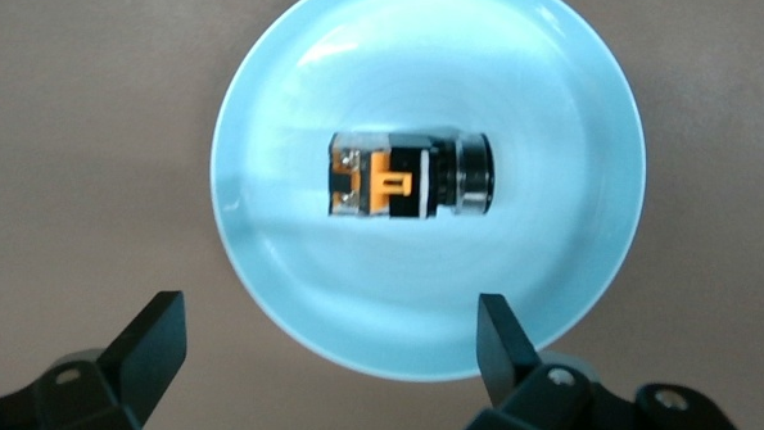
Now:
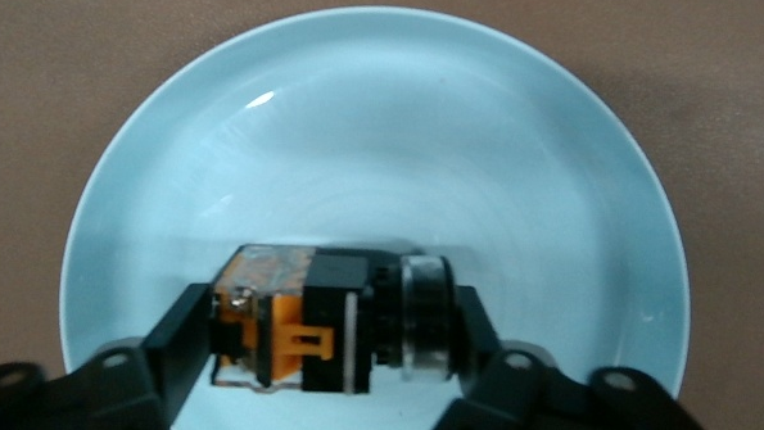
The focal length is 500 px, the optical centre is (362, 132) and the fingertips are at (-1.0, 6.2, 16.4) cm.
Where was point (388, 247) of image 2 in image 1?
[438, 132]
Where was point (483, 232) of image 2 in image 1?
[505, 126]
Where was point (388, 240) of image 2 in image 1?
[438, 127]
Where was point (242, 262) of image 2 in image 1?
[341, 139]
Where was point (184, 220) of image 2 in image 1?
[290, 112]
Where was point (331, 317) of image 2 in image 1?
[411, 166]
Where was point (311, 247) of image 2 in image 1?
[384, 132]
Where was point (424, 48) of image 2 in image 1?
out of view
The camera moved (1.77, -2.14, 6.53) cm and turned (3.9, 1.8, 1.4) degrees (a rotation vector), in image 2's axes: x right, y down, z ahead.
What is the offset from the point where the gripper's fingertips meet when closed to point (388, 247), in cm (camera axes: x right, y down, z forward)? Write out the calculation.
Same point in image 1: (438, 132)
Lens distortion: small
With the camera's turn undone = (438, 132) rotated by (-3.9, -1.8, -1.4) degrees = (423, 164)
Shift in y = 164 - 247 = -83 px
Pixels from centre = 164 - 132 = 32 px
Depth = (focal length · move down - pixels from centre · move ahead) / shift = (500 · (-2.14) - 32 · 6.53) / (-83) = (-1070 - 208.96) / (-83) = -1278.96 / (-83) = 15.4 cm
Right of the camera = (x - centre x) · depth / focal length = (388 - 362) · 15.4 / 500 = 0.8 cm
Down from the camera = (y - centre y) · depth / focal length = (247 - 132) · 15.4 / 500 = 3.5 cm
From the fingertips = (right, down, depth) - fingertips = (0.8, 3.5, 15.4) - (-1.0, 6.2, 16.4) = (1.8, -2.7, -1.0) cm
Between the fingers? no
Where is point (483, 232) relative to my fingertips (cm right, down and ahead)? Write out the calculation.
Same point in image 1: (505, 126)
Lens distortion: small
With the camera's turn undone = (505, 126) rotated by (-3.9, -1.8, -1.4) degrees = (489, 157)
Shift in y = 157 - 232 = -75 px
Pixels from centre = 157 - 132 = 25 px
Depth = (focal length · move down - pixels from centre · move ahead) / shift = (500 · (-2.14) - 25 · 6.53) / (-75) = (-1070 - 163.25) / (-75) = -1233.25 / (-75) = 16.4 cm
Right of the camera = (x - centre x) · depth / focal length = (483 - 362) · 16.4 / 500 = 4.0 cm
Down from the camera = (y - centre y) · depth / focal length = (232 - 132) · 16.4 / 500 = 3.3 cm
From the fingertips = (right, down, depth) - fingertips = (4.0, 3.3, 16.4) - (-1.0, 6.2, 16.4) = (5.0, -2.9, 0.0) cm
Between the fingers? no
